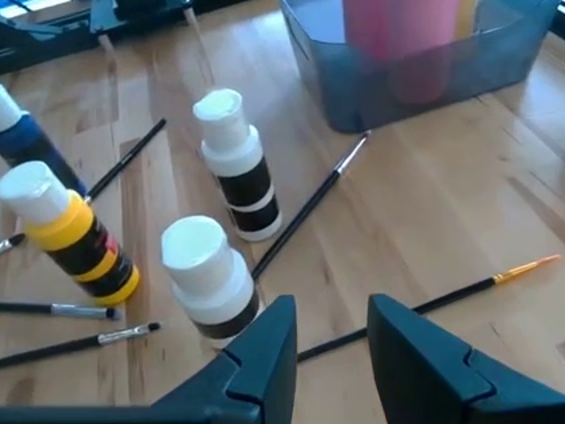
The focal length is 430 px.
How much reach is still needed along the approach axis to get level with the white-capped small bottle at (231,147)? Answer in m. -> It's 0.138 metres.
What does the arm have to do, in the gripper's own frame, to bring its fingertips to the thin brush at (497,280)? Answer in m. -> You'd move 0.102 metres to the right, 0.053 metres down and 0.124 metres forward.
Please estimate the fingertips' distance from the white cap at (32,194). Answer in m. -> roughly 0.177 metres
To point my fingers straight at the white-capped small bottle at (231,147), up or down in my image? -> It's up.
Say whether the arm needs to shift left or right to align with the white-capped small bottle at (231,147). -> The answer is left.
